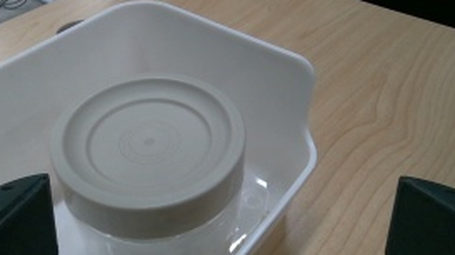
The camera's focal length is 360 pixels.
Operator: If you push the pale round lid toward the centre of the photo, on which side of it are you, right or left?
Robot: Left
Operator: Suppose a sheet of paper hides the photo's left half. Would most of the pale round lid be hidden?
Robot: Yes
